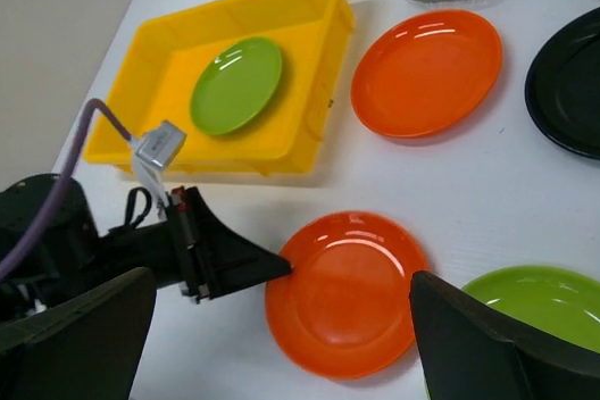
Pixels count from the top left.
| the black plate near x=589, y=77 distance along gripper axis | 247 millimeters |
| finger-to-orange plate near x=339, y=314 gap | 265 millimeters |
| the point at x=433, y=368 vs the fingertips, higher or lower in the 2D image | lower |
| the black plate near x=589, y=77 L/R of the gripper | right |
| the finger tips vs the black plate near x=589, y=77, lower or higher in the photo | lower |
